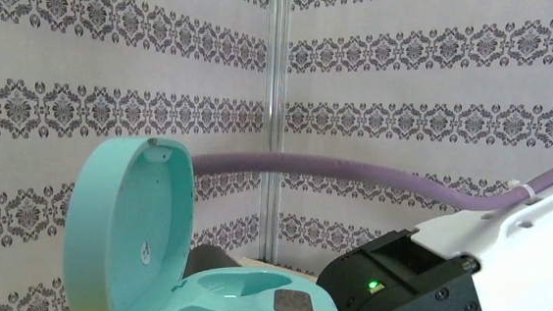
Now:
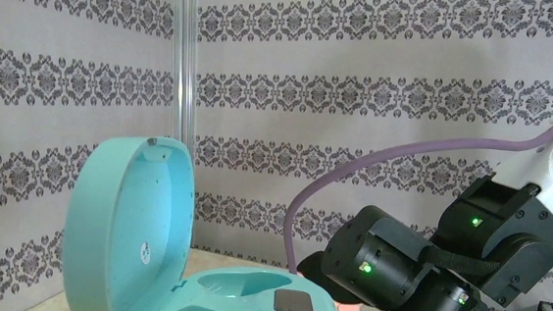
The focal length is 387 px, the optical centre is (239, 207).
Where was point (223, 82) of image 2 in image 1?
[310, 110]
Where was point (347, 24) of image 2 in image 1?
[437, 53]
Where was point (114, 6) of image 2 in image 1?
[217, 46]
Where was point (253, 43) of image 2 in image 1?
[341, 74]
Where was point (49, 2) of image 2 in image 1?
[167, 48]
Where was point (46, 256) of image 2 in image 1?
hidden
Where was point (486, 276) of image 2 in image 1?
moved
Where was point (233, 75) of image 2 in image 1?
[321, 103]
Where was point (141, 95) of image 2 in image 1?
[236, 123]
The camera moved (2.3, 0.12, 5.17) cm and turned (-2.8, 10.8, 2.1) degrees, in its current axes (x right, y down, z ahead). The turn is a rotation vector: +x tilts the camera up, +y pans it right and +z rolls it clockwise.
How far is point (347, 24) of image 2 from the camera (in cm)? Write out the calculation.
In image 1: (437, 53)
Lens distortion: small
Without the rotation = (437, 53) rotated by (2.8, -10.8, -2.1) degrees = (349, 37)
Disparity in y = 37 − 24 = 13 px
Pixels from centre = 37 − 207 = -170 px
Depth = (focal length × move down − pixels from centre × move ahead) / disparity = (387 × 0.12 − (-170) × 5.17) / 13 = (46.44 − (-878.9)) / 13 = 925.34 / 13 = 71.2 cm
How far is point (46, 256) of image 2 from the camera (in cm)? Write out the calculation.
In image 1: hidden, so can't triangulate
Estimated depth ≈ 60.7 cm
